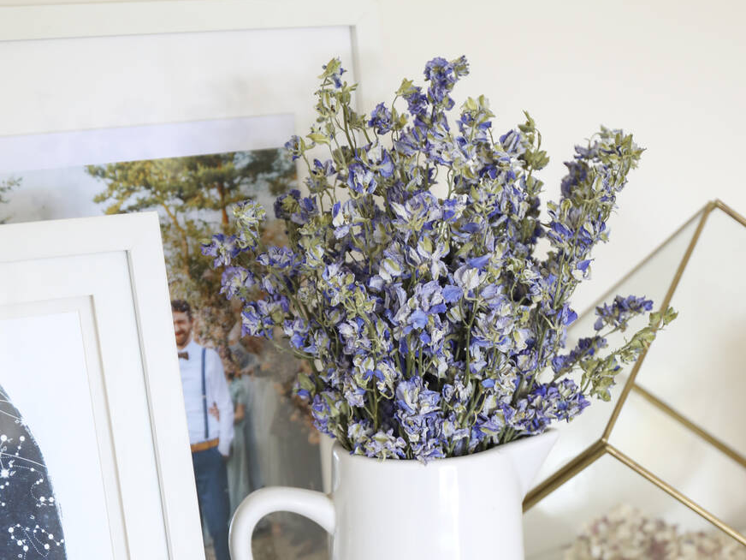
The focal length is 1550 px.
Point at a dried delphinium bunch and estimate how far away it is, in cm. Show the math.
Position in the image: (433, 275)
Edge pixels: (247, 201), (625, 363)
Size in the image = √((625 − 247)² + (363 − 201)²) = 411 px
Actual size ≈ 22.9 cm
Distance = focal length × actual size ÷ size in the image = 1550 × 22.9 ÷ 411 = 86.4 cm
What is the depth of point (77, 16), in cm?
92.4
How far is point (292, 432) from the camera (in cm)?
103.1
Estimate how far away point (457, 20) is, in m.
1.072
